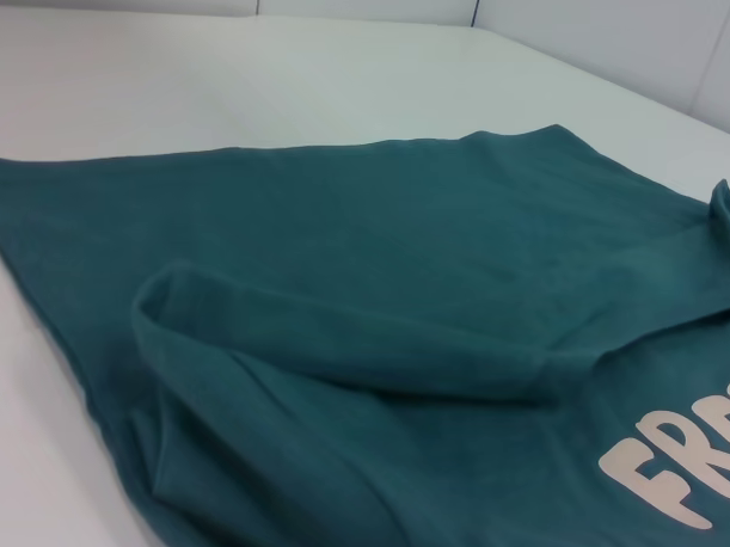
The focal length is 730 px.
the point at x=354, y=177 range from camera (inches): 21
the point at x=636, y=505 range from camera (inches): 11
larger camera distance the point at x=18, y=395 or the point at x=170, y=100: point at x=170, y=100
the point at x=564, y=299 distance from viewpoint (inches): 16
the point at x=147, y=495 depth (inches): 10
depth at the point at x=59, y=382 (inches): 12
